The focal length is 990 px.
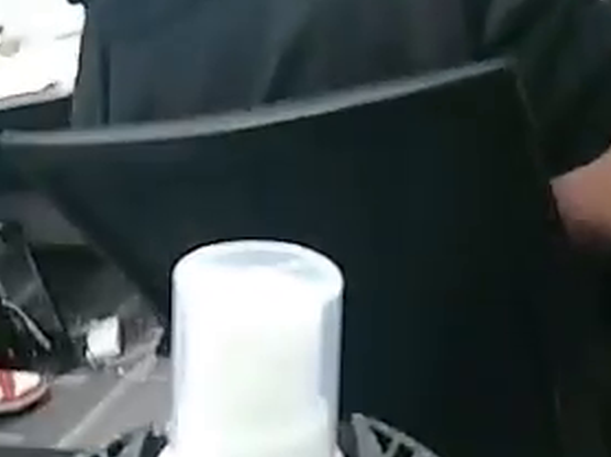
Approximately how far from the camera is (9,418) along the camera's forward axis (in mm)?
2140

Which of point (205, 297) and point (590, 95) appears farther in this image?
point (590, 95)

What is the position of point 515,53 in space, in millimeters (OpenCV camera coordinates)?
(136, -113, 651)

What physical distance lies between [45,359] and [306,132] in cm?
185.5

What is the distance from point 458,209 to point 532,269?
71 millimetres

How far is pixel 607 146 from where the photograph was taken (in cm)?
67.5

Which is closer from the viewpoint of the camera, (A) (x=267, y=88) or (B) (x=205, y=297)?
(B) (x=205, y=297)

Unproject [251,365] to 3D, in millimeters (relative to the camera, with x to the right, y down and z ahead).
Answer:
(-6, 16, 116)

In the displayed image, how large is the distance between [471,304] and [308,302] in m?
0.585

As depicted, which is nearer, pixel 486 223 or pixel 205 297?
pixel 205 297

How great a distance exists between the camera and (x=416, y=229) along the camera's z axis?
25.91 inches

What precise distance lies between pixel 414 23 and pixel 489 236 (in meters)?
0.147

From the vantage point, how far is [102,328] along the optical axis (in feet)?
7.818

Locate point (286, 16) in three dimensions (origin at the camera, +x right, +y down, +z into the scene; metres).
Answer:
(-0.013, -0.143, 0.681)

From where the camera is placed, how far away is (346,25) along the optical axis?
66.4 centimetres

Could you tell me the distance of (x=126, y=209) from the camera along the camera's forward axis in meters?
0.718

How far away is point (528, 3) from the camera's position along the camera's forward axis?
2.092 feet

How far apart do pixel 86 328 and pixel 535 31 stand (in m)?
1.927

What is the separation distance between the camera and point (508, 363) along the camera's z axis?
28.02 inches

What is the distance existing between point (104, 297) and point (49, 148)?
6.188 feet

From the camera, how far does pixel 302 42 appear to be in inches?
26.69
